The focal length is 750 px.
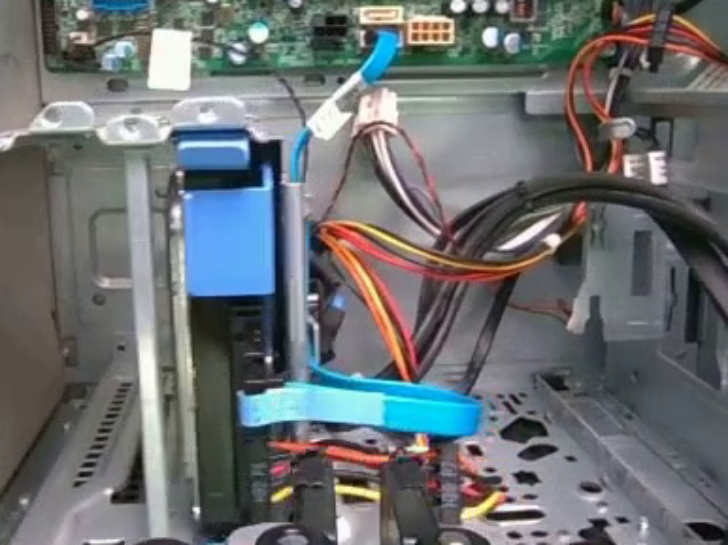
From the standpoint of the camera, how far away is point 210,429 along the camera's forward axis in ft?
0.646

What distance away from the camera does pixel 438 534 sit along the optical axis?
122 mm

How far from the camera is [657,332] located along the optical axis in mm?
314

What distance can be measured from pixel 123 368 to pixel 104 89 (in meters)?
0.126

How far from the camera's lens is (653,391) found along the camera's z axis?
1.068 feet

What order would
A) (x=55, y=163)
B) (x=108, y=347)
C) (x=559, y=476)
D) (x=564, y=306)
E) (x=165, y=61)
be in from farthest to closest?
(x=564, y=306)
(x=108, y=347)
(x=55, y=163)
(x=559, y=476)
(x=165, y=61)

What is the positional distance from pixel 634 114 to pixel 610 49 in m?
0.033

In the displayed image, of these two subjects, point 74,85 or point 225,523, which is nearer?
point 225,523

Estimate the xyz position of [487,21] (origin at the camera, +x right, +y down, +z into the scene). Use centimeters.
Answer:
(5.2, -10.7, 31.5)

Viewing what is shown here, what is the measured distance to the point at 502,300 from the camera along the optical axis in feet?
1.170

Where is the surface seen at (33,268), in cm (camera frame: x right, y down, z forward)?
(-13.3, -0.1, 29.2)

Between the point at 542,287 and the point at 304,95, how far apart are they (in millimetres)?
146

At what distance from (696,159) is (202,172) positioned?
0.634 ft

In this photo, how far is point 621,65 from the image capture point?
1.038ft

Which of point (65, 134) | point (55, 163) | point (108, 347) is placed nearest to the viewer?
point (65, 134)

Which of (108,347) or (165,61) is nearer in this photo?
(165,61)

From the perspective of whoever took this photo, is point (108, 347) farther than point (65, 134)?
Yes

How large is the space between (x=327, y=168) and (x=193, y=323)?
6.28 inches

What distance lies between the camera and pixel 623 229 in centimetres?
30.2

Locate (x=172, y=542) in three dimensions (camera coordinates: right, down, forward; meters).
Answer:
(-0.028, 0.039, 0.109)

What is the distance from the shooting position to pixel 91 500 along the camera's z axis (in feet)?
0.762

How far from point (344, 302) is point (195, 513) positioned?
15.0cm

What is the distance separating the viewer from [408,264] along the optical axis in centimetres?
28.6
